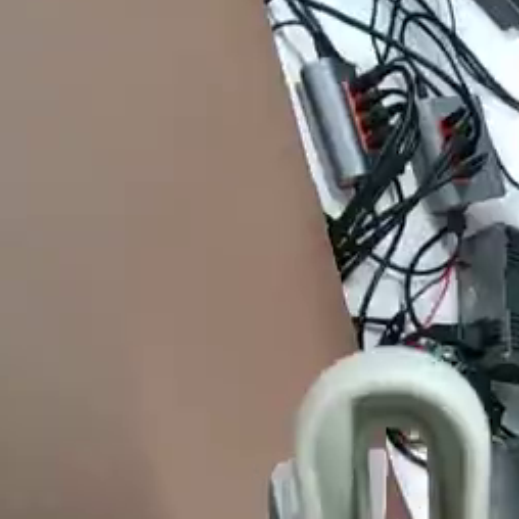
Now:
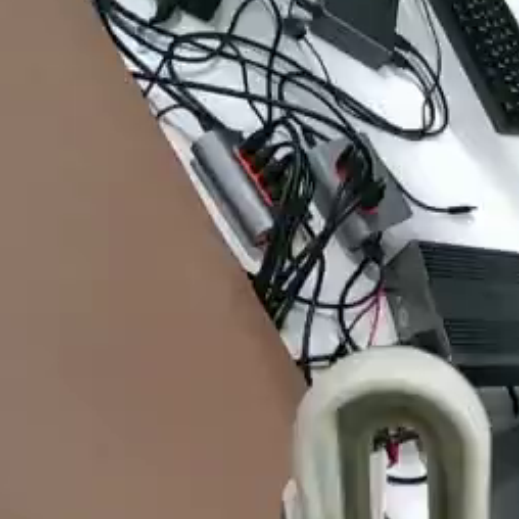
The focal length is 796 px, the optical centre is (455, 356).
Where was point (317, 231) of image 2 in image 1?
[407, 194]
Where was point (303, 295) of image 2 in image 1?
[377, 252]
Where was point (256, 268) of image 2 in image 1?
[336, 213]
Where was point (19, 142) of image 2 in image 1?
[129, 24]
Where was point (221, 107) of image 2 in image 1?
[341, 35]
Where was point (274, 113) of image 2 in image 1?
[392, 53]
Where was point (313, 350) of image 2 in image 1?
[372, 311]
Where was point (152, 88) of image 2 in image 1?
out of view
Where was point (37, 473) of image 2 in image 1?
[72, 377]
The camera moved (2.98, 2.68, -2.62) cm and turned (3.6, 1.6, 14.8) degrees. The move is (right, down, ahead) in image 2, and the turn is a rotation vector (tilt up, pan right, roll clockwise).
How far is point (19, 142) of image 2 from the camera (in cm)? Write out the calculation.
Match in image 1: (129, 24)
Lens distortion: small
With the camera's turn undone = (129, 24) rotated by (-3.6, -1.6, -14.8) degrees = (42, 172)
Shift in y = 172 − 142 = 30 px
Pixels from centre = 172 − 356 = -184 px
Depth = (focal length × move down − pixels from centre × move ahead) ÷ shift = (796 × 2.68 − (-184) × (-2.62)) ÷ 30 = (2133.28 − 482.08) ÷ 30 = 1651.2 ÷ 30 = 55.0 cm
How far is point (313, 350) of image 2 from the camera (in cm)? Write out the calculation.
Match in image 1: (372, 311)
Lens distortion: small
With the camera's turn undone = (372, 311) rotated by (-3.6, -1.6, -14.8) degrees = (347, 386)
Shift in y = 386 − 350 = 36 px
Pixels from centre = 386 − 356 = 30 px
Depth = (focal length × move down − pixels from centre × move ahead) ÷ shift = (796 × 2.68 − 30 × (-2.62)) ÷ 36 = (2133.28 − (-78.6)) ÷ 36 = 2211.88 ÷ 36 = 61.4 cm
